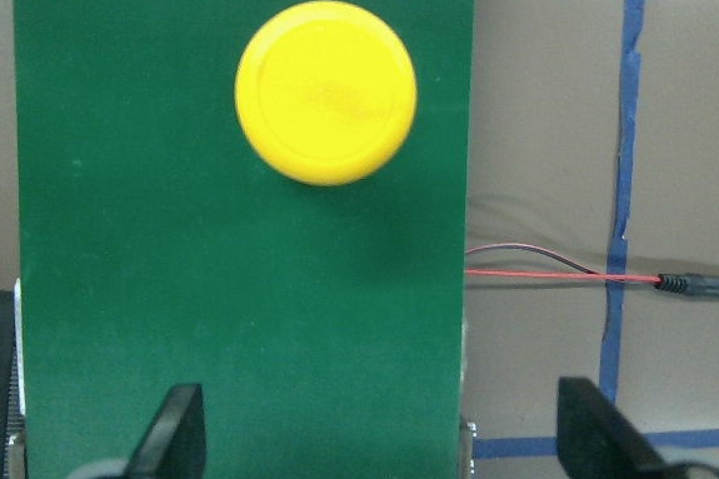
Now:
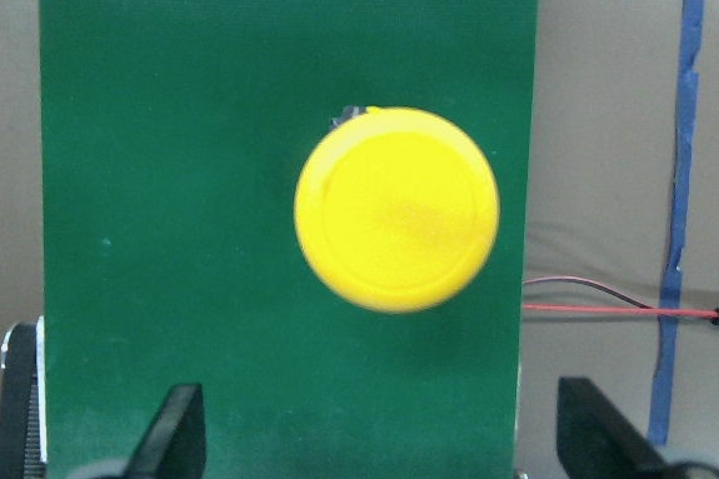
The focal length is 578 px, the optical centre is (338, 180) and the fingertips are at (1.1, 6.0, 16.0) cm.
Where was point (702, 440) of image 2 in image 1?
[650, 399]
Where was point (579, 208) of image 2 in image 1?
[527, 180]
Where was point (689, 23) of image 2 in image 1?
[631, 6]
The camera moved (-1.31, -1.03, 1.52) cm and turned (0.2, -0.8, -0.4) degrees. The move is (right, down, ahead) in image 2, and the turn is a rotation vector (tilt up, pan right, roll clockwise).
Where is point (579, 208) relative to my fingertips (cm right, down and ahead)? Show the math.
Match in image 1: (527, 180)
Lens distortion: small
Without the rotation = (527, 180) rotated by (-0.2, 0.8, 0.4) degrees = (536, 183)
Shift in x = 536 - 579 = -43 px
Pixels from centre = 536 - 338 = 198 px
Depth = (focal length * move right - pixels from centre * move ahead) / shift = (578 * (-1.31) - 198 * 1.52) / (-43) = (-757.18 - 300.96) / (-43) = -1058.14 / (-43) = 24.6 cm
Right of the camera = (x - centre x) * depth / focal length = (579 - 338) * 24.6 / 578 = 10.3 cm
Down from the camera = (y - centre y) * depth / focal length = (208 - 180) * 24.6 / 578 = 1.2 cm
Offset = (right, down, depth) - fingertips = (10.3, 1.2, 24.6) - (1.1, 6.0, 16.0) = (9.2, -4.8, 8.6) cm
Between the fingers? no
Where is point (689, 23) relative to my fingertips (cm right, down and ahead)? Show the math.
Match in image 1: (631, 6)
Lens distortion: small
Without the rotation = (631, 6) rotated by (-0.2, 0.8, 0.4) degrees = (642, 9)
Shift in x = 642 - 689 = -47 px
Pixels from centre = 642 - 338 = 304 px
Depth = (focal length * move right - pixels from centre * move ahead) / shift = (578 * (-1.31) - 304 * 1.52) / (-47) = (-757.18 - 462.08) / (-47) = -1219.26 / (-47) = 25.9 cm
Right of the camera = (x - centre x) * depth / focal length = (689 - 338) * 25.9 / 578 = 15.7 cm
Down from the camera = (y - centre y) * depth / focal length = (23 - 180) * 25.9 / 578 = -7.0 cm
Offset = (right, down, depth) - fingertips = (15.7, -7.0, 25.9) - (1.1, 6.0, 16.0) = (14.6, -13.0, 9.9) cm
Between the fingers? no
